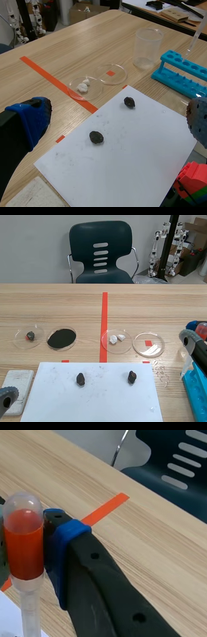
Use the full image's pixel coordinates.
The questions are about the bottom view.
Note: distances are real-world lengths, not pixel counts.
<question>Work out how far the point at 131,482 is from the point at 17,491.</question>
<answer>They're about 24.8 cm apart.</answer>
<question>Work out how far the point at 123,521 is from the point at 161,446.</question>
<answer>They're about 74.3 cm apart.</answer>
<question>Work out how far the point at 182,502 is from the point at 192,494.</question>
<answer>They're about 6.7 cm apart.</answer>
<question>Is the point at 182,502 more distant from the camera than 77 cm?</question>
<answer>Yep.</answer>
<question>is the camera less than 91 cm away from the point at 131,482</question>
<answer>Yep.</answer>
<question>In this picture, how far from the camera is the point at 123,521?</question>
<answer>55.5 cm, roughly.</answer>
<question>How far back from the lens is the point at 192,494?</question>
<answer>I'd estimate 129.2 cm.</answer>
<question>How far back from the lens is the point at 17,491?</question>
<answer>That's 52.1 cm.</answer>
